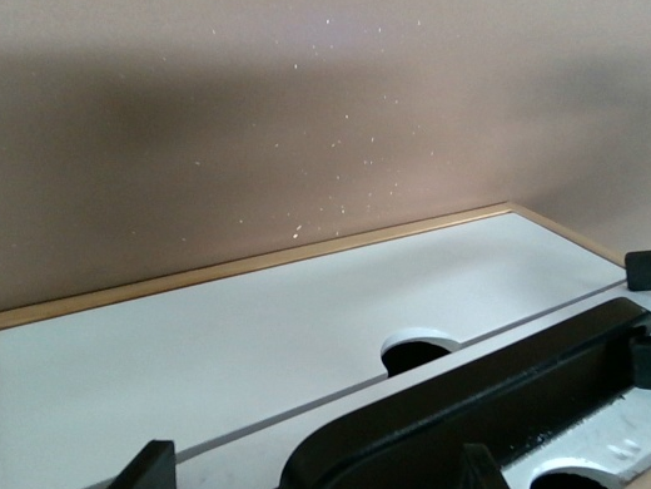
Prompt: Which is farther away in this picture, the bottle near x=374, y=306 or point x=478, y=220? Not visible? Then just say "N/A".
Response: N/A

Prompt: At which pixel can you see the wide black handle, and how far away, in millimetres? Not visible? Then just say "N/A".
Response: x=472, y=403, 152 mm

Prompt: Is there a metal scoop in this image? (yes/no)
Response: no

